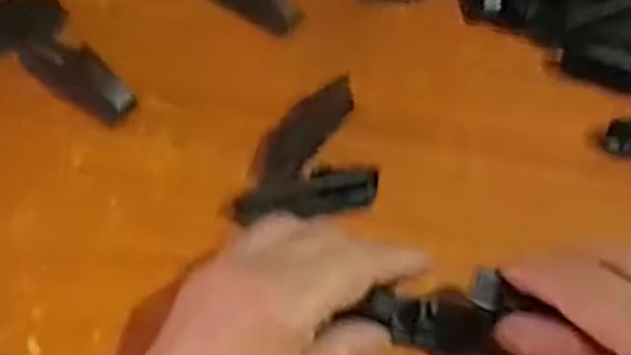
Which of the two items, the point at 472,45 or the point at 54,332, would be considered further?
the point at 472,45

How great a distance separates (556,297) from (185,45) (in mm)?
241

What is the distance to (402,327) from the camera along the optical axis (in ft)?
1.237

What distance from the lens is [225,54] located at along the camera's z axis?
0.467 meters

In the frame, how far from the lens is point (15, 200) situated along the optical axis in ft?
1.307

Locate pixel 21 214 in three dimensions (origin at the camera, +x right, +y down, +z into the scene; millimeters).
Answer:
(-144, 18, 396)

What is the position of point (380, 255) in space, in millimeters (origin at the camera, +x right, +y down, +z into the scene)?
(26, 32, 348)

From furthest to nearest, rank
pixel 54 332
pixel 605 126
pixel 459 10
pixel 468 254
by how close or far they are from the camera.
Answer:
pixel 459 10
pixel 605 126
pixel 468 254
pixel 54 332

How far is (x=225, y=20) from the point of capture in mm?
483

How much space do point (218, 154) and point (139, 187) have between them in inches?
1.75

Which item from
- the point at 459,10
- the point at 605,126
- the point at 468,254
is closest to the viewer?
the point at 468,254

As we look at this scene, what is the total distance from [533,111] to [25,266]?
0.279 metres

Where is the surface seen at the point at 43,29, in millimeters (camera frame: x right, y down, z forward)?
(-153, -84, 456)

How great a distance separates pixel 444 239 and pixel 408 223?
18 mm

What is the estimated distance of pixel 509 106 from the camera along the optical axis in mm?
469

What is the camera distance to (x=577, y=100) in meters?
0.478

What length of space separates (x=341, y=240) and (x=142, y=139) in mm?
136

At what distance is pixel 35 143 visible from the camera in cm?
41.8

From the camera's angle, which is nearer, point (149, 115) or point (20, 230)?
point (20, 230)

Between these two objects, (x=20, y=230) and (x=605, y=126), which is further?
(x=605, y=126)

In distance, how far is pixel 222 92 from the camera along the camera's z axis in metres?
0.451

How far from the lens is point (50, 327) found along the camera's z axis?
0.366m

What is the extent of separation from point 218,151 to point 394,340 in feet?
0.429
